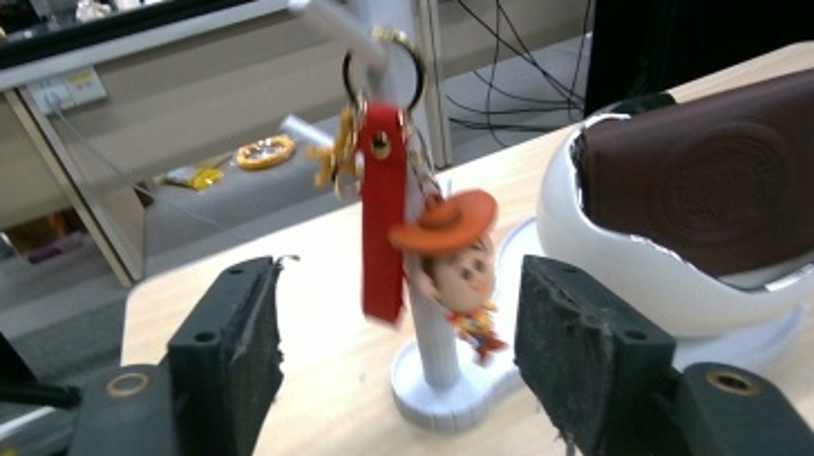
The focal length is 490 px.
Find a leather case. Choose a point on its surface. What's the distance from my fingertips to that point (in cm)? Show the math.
Where the fingertips would meet: at (400, 289), depth ≈ 11.4 cm
Leather case: at (707, 173), depth ≈ 21.7 cm
Forward = object depth − fingertip depth = 21.7 − 11.4 = 10.3 cm
Right of the fingertips ≈ 14.7 cm
Down from the fingertips ≈ -4.5 cm
Total distance = √(forward² + right² + down²) = √(10.3² + 14.7² + (-4.5)²) = 18.5 cm
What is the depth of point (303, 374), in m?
0.305
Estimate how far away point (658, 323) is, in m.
0.226
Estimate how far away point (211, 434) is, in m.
0.073
